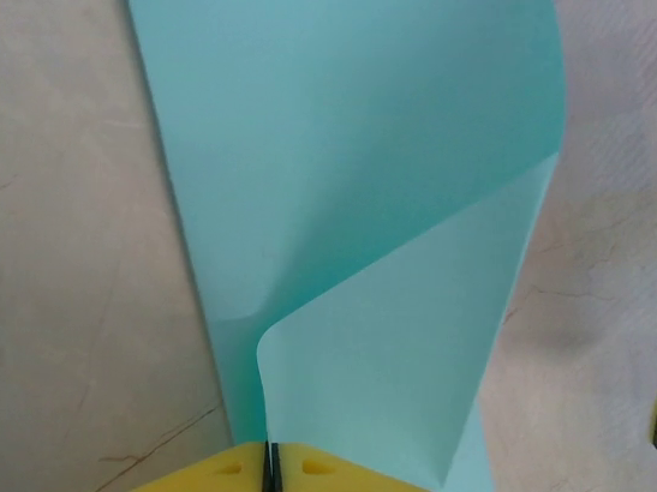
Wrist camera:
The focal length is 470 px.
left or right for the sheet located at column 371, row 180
Right, no doubt.

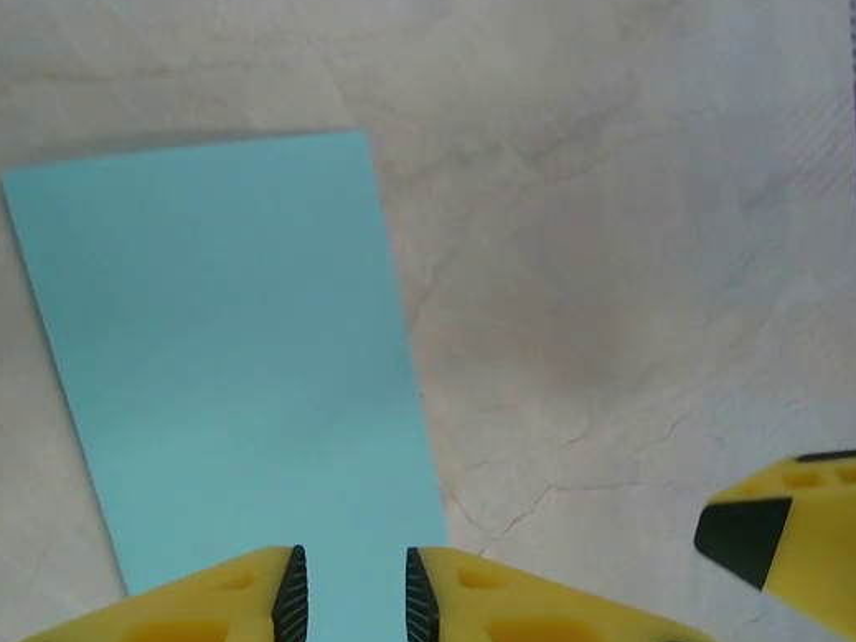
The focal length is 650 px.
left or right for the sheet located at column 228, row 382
Left, no doubt.

